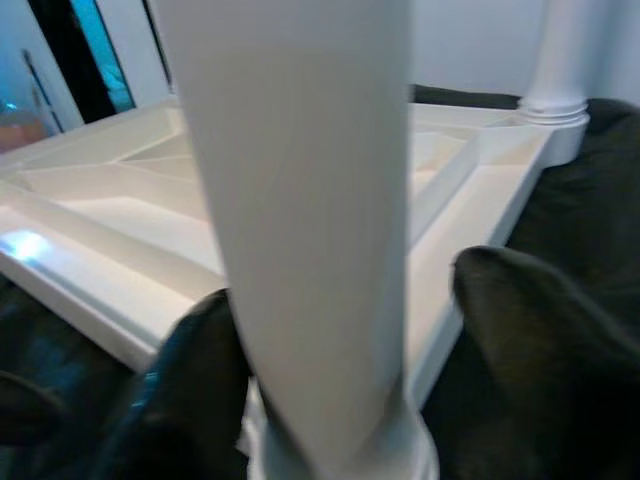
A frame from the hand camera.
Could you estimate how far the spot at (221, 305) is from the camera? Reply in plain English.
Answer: Relative to the camera, the spot at (221, 305) sits at a depth of 75 millimetres.
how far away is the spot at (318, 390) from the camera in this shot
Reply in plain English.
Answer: The camera depth at the spot at (318, 390) is 74 millimetres.
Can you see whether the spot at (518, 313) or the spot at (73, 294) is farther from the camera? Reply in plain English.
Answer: In terms of distance to the camera, between the spot at (518, 313) and the spot at (73, 294) the larger belongs to the spot at (73, 294).
